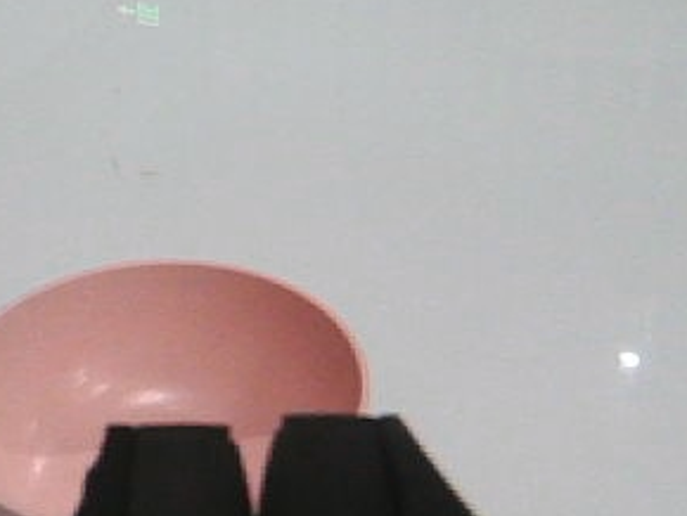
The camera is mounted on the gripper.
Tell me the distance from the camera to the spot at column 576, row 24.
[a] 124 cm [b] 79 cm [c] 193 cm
b
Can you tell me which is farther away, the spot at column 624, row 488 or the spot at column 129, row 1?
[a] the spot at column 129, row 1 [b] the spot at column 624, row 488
a
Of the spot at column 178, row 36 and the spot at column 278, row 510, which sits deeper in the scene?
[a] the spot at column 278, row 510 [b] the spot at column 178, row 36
b
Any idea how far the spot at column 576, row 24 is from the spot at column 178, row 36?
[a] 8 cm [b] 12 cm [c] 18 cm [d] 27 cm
d
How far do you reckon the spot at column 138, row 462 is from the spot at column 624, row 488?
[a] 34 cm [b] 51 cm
a
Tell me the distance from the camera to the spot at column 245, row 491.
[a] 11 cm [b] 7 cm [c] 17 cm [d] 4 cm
a
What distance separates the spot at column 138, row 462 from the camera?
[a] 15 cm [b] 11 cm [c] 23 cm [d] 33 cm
b
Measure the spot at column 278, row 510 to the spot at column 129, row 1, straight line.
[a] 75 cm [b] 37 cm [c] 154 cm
a
